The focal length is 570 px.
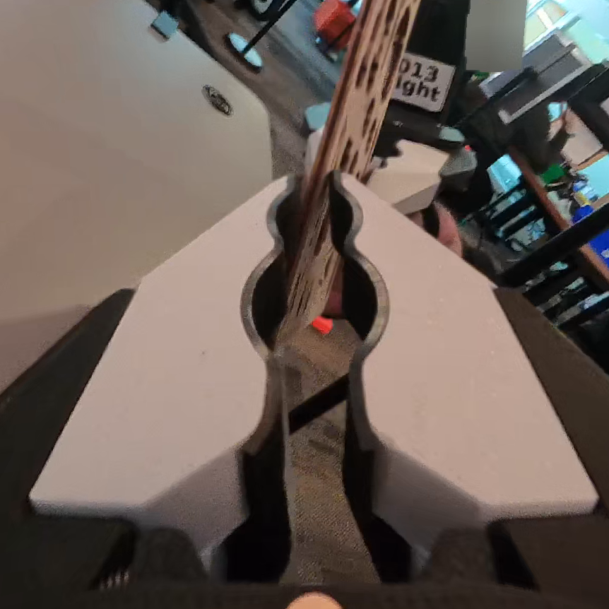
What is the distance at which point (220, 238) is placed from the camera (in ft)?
0.35

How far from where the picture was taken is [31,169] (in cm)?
28.0

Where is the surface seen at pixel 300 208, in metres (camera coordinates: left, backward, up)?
(0.001, -0.129, 0.024)

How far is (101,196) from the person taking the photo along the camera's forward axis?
0.31m

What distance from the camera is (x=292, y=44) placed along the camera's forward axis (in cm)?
373.5

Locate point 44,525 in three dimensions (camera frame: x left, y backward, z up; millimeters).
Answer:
(28, -65, -23)

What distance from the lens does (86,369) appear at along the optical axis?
0.08 m

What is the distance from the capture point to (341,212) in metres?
0.12

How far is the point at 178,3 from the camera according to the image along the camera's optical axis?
1.98 m

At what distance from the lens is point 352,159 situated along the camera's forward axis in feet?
0.57

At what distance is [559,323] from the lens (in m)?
3.65
